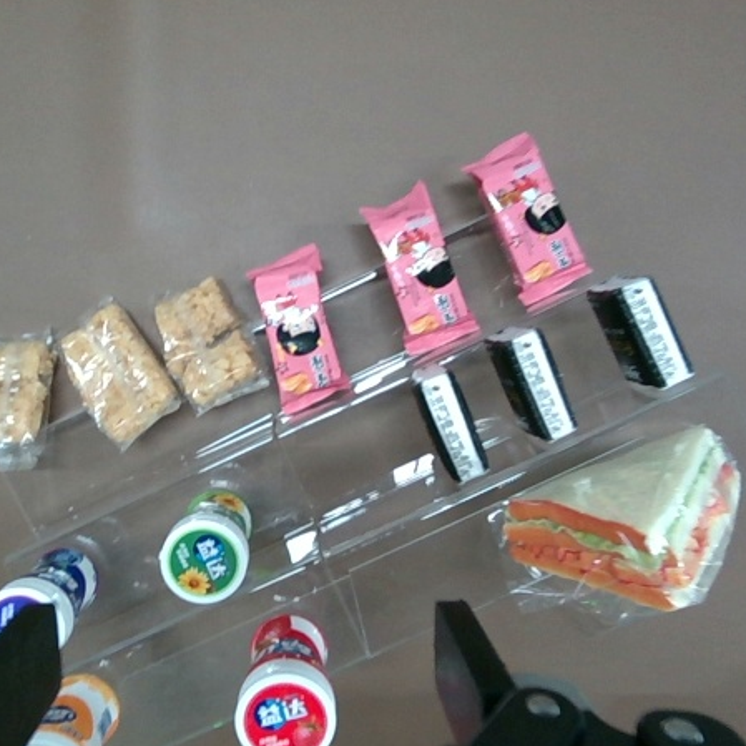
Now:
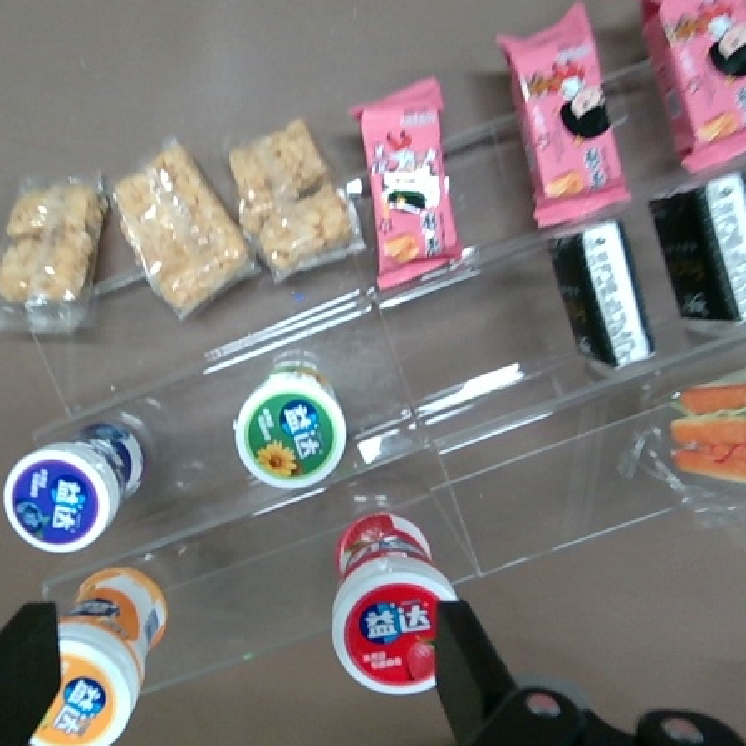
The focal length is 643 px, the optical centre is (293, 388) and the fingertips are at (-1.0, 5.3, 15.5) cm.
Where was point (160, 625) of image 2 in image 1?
[113, 720]
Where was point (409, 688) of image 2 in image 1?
out of view
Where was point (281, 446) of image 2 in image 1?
[196, 571]
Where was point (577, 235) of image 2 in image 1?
[419, 383]
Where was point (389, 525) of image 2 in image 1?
[288, 625]
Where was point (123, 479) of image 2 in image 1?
[77, 599]
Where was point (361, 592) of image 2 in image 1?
[253, 691]
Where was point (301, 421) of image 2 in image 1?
[210, 550]
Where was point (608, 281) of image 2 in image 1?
[446, 418]
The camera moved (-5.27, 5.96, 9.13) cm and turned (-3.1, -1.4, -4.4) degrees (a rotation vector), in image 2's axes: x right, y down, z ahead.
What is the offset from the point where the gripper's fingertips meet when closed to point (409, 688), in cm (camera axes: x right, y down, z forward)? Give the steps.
Same point in image 1: out of view, so can't triangulate
Depth ≈ 26.7 cm
Right of the camera ≈ 4.9 cm
Down from the camera ≈ 12.6 cm
Offset = (right, down, depth) − fingertips = (4.9, 12.6, 26.7) − (-1.0, 5.3, 15.5) = (5.9, 7.3, 11.2) cm
Between the fingers? no
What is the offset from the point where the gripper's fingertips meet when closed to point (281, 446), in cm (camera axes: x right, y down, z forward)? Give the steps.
Same point in image 1: (196, 571)
Lens distortion: small
With the camera's turn undone = (196, 571) rotated by (3.1, 1.4, 4.4) degrees = (201, 526)
Parallax in x = 201 − 281 = -80 px
Pixels from centre = 201 − 293 = -92 px
Depth = (focal length × move right − pixels from centre × move ahead) / parallax = (643 × (-5.27) − (-92) × 9.13) / (-80) = (-3388.61 − (-839.96)) / (-80) = -2548.65 / (-80) = 31.9 cm
Right of the camera = (x − centre x) × depth / focal length = (281 − 293) × 31.9 / 643 = -0.6 cm
Down from the camera = (y − centre y) × depth / focal length = (446 − 388) × 31.9 / 643 = 2.9 cm
Offset = (right, down, depth) − fingertips = (-0.6, 2.9, 31.9) − (-1.0, 5.3, 15.5) = (0.4, -2.4, 16.4) cm
Between the fingers? no
